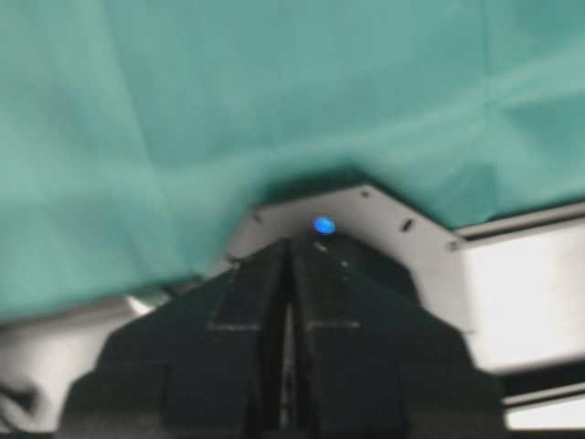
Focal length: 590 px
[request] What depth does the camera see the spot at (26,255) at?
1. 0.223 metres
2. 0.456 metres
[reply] 2
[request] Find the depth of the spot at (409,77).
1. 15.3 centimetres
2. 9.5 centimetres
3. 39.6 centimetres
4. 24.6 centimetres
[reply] 3
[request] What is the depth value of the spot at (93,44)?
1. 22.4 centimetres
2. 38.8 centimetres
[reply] 2
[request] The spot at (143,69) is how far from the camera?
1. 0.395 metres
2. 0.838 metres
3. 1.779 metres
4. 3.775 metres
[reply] 1
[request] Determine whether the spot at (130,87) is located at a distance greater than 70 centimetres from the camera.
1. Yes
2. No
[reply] 2
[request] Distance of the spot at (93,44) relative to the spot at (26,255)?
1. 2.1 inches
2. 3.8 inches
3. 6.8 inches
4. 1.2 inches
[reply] 3
